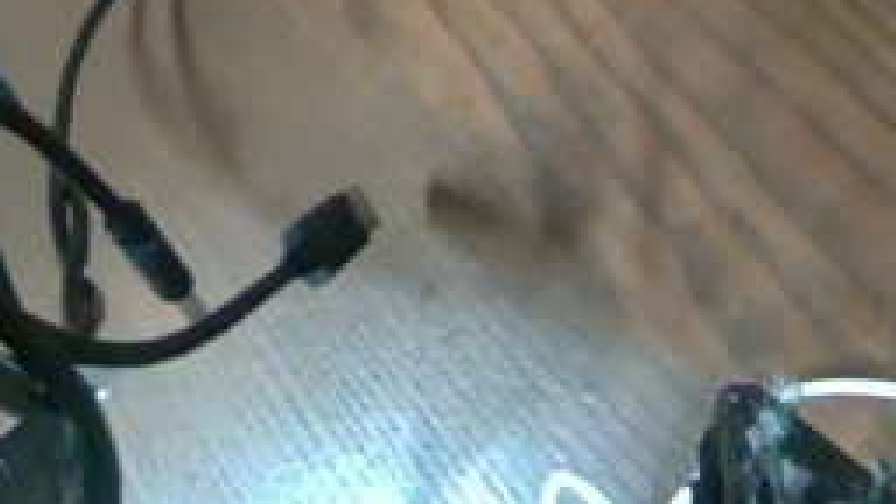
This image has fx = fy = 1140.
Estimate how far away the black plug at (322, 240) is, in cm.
30.5
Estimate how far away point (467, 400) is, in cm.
28.2
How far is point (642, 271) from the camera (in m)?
0.27
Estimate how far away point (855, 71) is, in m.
0.26
